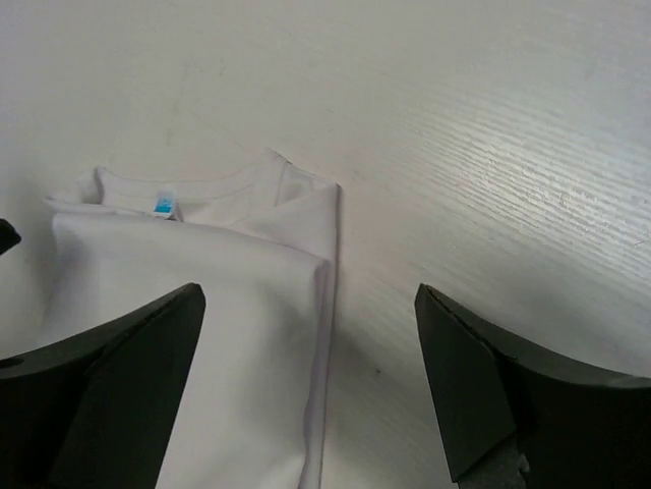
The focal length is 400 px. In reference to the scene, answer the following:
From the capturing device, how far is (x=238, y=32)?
24.4 cm

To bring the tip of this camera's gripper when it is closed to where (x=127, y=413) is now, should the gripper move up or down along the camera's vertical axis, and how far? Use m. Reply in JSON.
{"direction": "down", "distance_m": 0.022}

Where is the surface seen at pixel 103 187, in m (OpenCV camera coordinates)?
(-0.174, -0.049, 0.309)

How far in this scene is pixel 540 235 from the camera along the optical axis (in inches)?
6.55

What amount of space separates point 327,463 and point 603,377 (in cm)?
17.9

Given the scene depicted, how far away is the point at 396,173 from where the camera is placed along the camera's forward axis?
0.644 ft

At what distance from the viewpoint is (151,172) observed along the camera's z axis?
11.13 inches

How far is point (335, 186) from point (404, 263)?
5.5cm

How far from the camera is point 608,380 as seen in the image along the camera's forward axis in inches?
2.57

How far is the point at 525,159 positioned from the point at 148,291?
251 millimetres

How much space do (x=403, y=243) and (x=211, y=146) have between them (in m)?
0.142

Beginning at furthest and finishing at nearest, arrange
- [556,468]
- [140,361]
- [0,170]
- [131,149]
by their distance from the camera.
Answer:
[0,170] > [131,149] > [140,361] > [556,468]

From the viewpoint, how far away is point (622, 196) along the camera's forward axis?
0.502 feet

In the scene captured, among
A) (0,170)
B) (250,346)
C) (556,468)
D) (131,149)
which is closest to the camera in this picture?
(556,468)

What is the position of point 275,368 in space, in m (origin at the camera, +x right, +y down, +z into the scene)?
(-0.029, 0.068, 0.230)

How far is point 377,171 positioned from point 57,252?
28.3 cm

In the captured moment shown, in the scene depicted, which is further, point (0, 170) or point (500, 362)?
point (0, 170)

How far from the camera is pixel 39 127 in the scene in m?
0.356

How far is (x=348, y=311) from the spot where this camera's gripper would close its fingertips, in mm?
64

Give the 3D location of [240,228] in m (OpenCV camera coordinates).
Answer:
(-0.052, -0.013, 0.243)

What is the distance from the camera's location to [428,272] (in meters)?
0.189

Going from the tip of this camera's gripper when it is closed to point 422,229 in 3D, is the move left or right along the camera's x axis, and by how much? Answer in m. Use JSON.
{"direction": "right", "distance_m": 0.052}

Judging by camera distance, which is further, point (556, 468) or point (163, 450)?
point (163, 450)

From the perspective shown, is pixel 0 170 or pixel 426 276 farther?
pixel 0 170

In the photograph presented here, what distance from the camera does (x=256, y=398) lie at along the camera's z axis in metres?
0.236

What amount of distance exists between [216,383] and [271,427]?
0.047 m

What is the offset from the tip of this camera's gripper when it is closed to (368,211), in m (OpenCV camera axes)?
(0.028, -0.036, 0.054)
